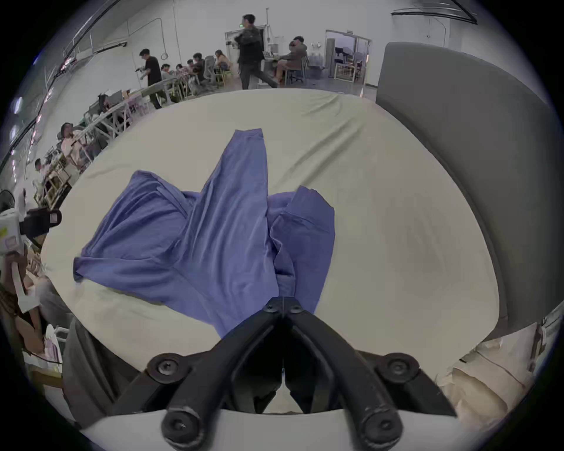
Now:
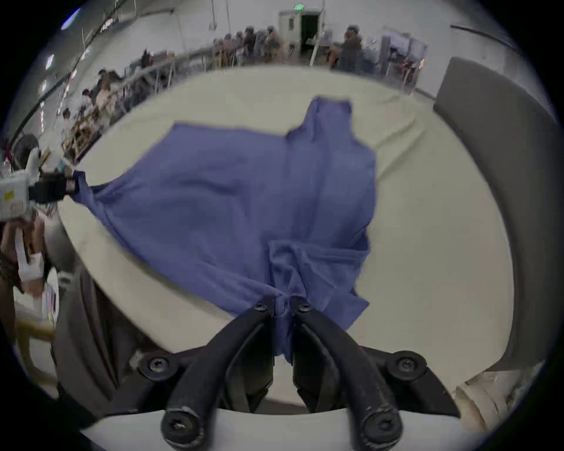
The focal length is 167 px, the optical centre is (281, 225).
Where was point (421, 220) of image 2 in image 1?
[343, 227]
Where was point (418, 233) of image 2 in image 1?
[340, 241]
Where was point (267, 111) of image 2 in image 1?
[200, 153]
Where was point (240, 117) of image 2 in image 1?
[178, 164]
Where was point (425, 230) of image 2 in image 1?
[349, 235]
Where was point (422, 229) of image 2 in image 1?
[344, 235]
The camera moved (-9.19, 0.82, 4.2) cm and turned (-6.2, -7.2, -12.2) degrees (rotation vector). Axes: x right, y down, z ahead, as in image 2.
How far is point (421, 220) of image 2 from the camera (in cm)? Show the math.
Same point in image 1: (343, 227)
Lens distortion: too large to triangulate
Estimated depth: about 21.1 cm
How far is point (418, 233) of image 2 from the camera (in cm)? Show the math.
Same point in image 1: (340, 241)
Lens distortion: too large to triangulate
Estimated depth: about 20.2 cm
